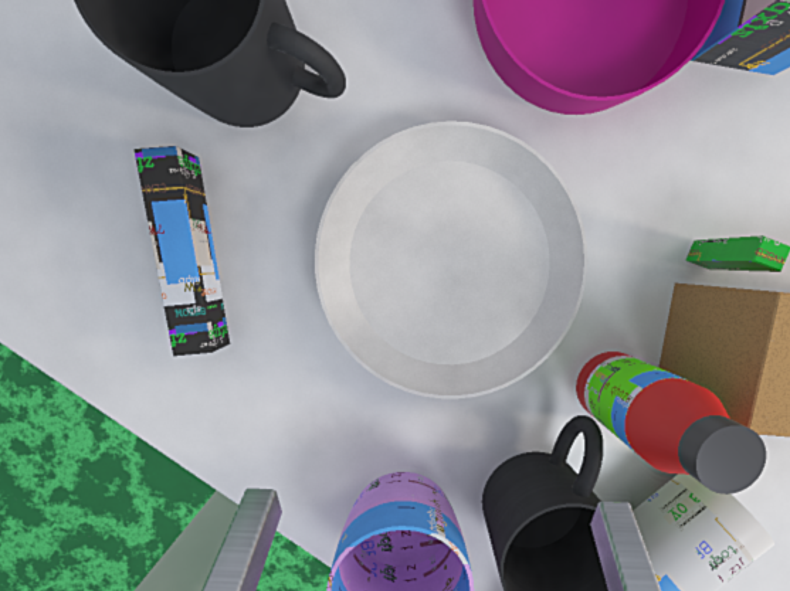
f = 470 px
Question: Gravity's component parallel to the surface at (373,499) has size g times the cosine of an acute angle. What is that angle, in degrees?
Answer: 4

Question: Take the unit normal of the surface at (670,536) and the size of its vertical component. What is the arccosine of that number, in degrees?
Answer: 54

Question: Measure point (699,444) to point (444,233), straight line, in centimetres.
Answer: 17.1

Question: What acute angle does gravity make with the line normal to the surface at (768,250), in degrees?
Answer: 1

